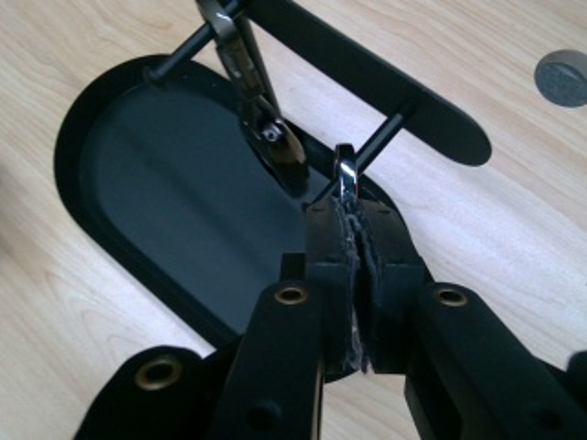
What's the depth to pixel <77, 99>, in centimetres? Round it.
It's 32 centimetres away.
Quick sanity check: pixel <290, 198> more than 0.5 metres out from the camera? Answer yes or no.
No.
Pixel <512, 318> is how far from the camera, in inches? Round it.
About 11 inches from the camera.
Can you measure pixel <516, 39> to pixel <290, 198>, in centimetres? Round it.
22 centimetres or so.
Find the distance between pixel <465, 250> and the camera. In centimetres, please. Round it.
Approximately 28 centimetres.
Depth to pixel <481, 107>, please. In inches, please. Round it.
About 12 inches.
